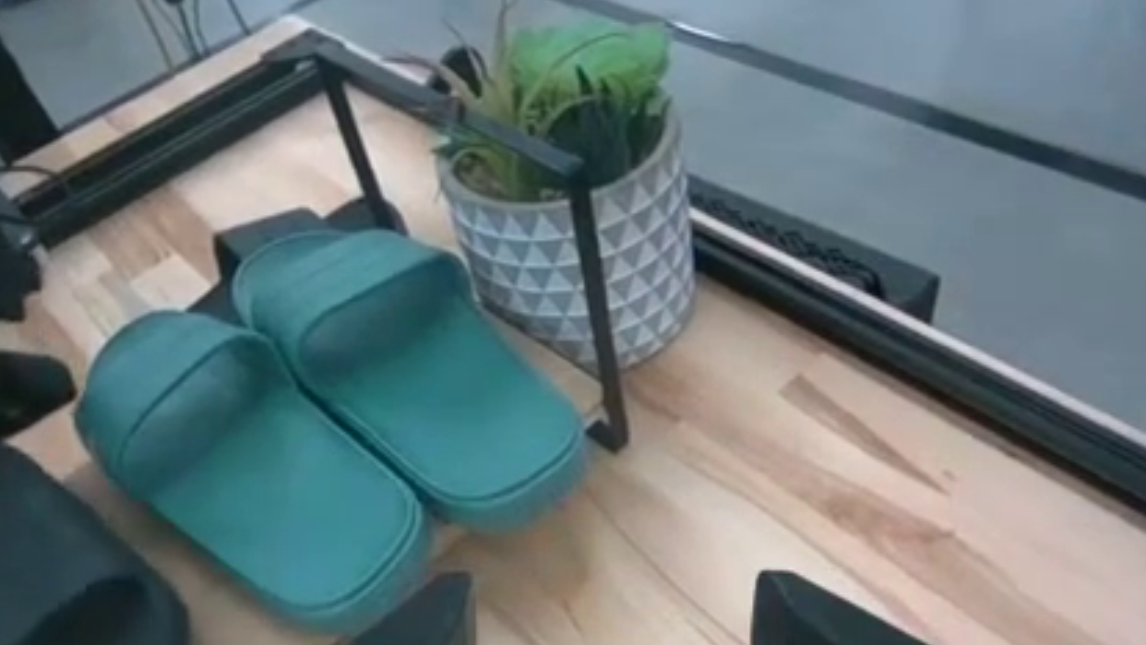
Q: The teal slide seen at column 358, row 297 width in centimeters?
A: Maybe 9.3 cm.
